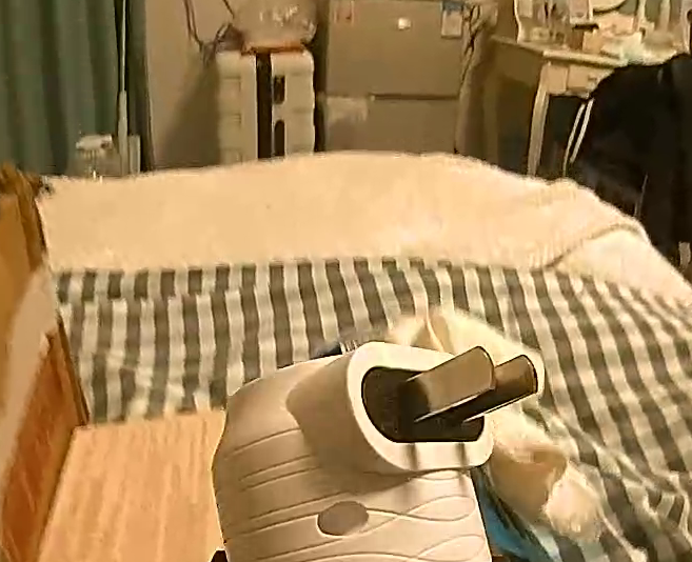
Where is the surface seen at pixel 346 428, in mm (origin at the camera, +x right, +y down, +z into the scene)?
(0, 20, 85)

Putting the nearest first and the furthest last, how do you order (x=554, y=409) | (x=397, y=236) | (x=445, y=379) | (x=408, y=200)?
(x=445, y=379) < (x=554, y=409) < (x=397, y=236) < (x=408, y=200)

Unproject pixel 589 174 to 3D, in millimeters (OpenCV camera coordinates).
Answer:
(666, -317, 1703)

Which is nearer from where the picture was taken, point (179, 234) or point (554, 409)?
point (554, 409)

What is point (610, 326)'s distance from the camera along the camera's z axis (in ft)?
1.228

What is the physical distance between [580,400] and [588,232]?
248 millimetres

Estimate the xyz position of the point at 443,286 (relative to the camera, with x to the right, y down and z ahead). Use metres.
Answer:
(0.061, 0.003, 0.402)

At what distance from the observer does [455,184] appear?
0.604 metres

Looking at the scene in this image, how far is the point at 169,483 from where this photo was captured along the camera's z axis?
0.238 m

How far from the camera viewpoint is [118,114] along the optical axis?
206.9cm

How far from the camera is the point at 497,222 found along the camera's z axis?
54.0 centimetres

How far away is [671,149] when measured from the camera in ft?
4.481

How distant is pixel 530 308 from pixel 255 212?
10.19 inches

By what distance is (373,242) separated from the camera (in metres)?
0.498

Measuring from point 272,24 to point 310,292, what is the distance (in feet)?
5.039

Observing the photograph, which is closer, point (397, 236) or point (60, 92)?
point (397, 236)

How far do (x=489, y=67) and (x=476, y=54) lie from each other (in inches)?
2.53

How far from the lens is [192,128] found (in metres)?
2.119

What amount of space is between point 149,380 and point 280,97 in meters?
1.494

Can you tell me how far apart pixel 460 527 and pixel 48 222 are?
1.747 ft

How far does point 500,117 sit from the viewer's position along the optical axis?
2.103 m

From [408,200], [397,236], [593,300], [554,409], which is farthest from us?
[408,200]

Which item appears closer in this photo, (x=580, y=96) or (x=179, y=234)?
(x=179, y=234)
